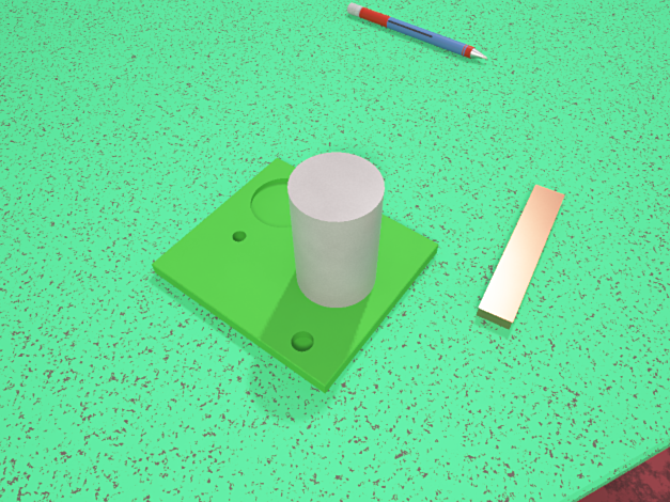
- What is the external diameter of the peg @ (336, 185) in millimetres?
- 41 mm
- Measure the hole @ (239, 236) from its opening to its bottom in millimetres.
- 5 mm
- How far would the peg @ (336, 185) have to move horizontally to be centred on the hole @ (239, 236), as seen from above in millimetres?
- 59 mm
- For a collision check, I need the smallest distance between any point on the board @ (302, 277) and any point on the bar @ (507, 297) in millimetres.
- 33 mm
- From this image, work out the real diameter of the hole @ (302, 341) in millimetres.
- 11 mm
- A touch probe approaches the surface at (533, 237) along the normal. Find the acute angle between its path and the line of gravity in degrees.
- 0 degrees
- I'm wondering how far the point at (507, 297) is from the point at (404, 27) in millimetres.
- 256 mm
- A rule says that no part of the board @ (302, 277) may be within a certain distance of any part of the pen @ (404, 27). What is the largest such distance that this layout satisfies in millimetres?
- 175 mm
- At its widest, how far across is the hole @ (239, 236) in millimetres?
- 8 mm
